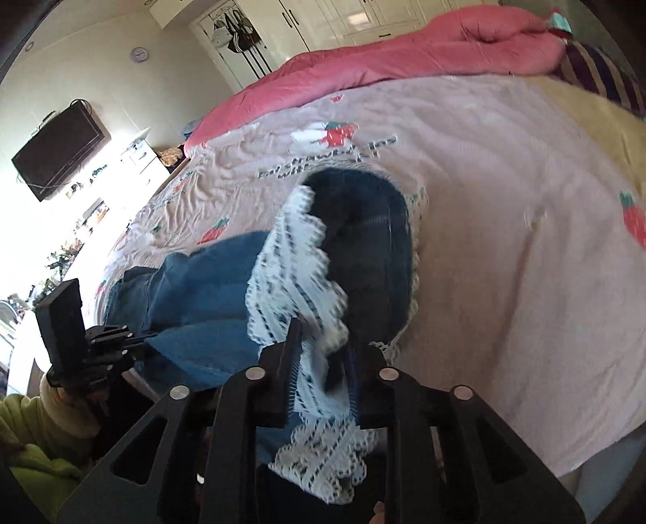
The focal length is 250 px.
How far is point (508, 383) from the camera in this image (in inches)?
4.05

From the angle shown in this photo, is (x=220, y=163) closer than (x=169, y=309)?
No

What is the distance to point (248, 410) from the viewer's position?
5.9 centimetres

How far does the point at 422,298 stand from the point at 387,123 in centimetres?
33.0

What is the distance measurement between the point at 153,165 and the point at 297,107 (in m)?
1.527

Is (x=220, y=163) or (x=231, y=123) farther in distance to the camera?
(x=231, y=123)

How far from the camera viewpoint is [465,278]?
0.154 meters

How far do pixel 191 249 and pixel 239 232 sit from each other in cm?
11.3

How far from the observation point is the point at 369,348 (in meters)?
0.091

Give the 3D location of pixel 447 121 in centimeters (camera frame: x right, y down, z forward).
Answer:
(18.7, -21.4, 28.4)

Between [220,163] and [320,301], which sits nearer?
[320,301]

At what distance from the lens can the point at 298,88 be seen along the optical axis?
2.034 feet

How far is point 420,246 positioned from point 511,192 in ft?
0.366

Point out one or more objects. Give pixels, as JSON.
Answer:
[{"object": "red quilt", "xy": [424, 44]}]

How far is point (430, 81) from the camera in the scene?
409 millimetres

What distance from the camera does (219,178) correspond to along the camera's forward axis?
0.541m

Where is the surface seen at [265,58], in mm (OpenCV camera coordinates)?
(-740, -2788, 2387)

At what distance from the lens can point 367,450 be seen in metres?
0.107
